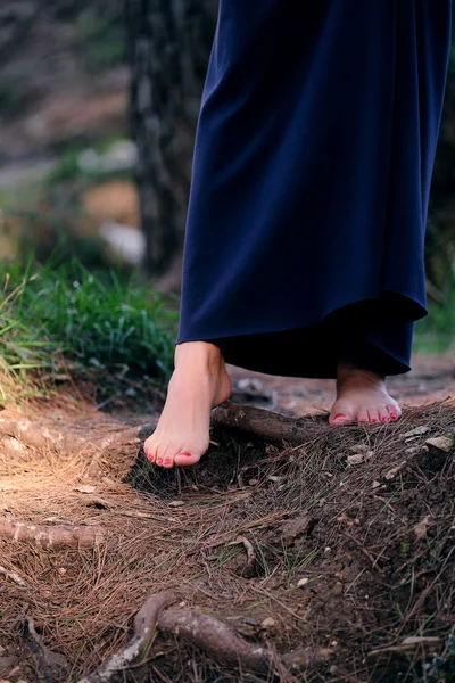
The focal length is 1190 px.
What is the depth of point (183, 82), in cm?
320.7
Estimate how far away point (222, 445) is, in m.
1.72
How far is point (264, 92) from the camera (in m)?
1.72
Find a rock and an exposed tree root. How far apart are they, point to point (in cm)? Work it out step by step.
Rock: pixel (124, 241), depth ≈ 467.0 cm
Exposed tree root: pixel (200, 639), depth ≈ 135.2 cm
Gap across the image ≈ 81.5 cm
Depth gap = 467.0 - 135.2 = 331.8 cm
Total distance = √(gap across the image² + depth gap²) = √(81.5² + 331.8²) = 341.7 cm
